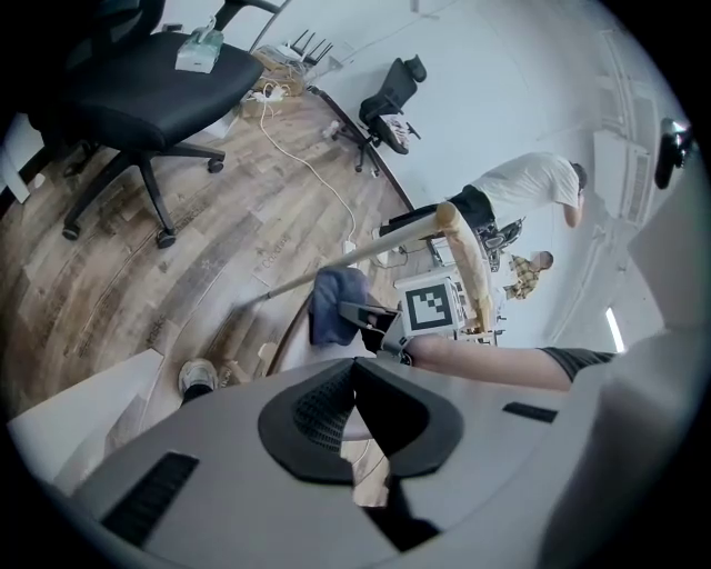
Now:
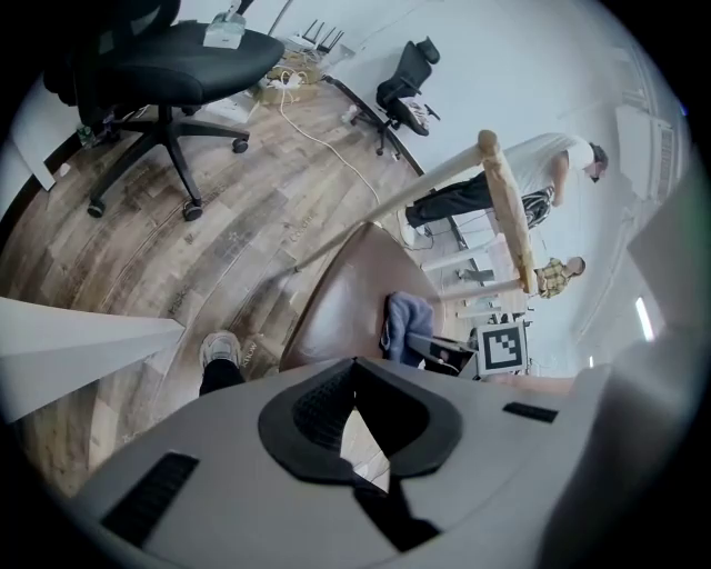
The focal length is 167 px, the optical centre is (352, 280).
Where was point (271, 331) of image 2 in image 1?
[245, 357]
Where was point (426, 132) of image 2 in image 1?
[405, 151]
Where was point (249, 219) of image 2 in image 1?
[222, 245]
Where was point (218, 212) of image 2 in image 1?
[191, 239]
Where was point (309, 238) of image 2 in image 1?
[282, 263]
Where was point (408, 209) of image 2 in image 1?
[383, 228]
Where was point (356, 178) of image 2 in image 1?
[332, 198]
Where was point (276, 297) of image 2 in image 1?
[249, 324]
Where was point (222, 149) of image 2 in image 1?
[197, 168]
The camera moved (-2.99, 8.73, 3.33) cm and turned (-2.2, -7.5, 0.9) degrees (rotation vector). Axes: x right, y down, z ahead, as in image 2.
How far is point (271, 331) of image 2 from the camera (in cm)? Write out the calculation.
Same point in image 1: (245, 357)
Lens distortion: too large to triangulate
Depth by eye ≈ 54.3 cm
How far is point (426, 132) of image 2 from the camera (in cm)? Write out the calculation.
Same point in image 1: (405, 151)
Lens distortion: too large to triangulate
Depth by eye ≈ 117.5 cm
